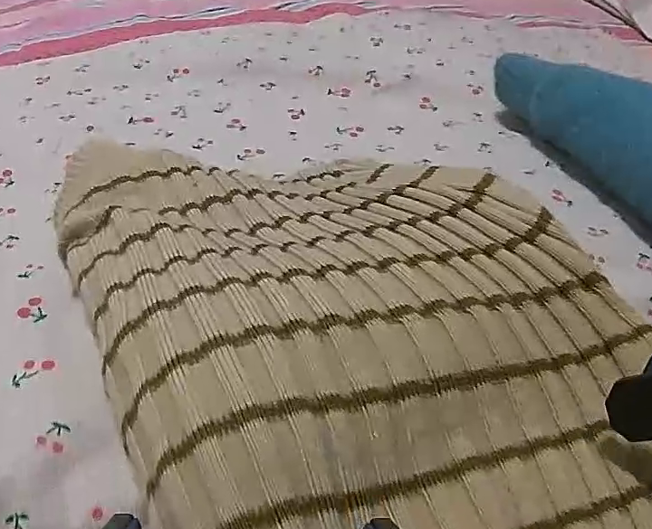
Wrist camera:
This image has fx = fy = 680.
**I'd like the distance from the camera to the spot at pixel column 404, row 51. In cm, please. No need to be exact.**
~64 cm.

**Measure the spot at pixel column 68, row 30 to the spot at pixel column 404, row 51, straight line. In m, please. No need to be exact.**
~0.34 m.

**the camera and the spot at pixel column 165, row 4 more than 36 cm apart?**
Yes.

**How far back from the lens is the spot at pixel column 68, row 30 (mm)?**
~643 mm.

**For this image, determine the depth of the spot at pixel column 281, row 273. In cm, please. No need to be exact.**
~23 cm.

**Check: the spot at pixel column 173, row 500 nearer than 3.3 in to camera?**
No.

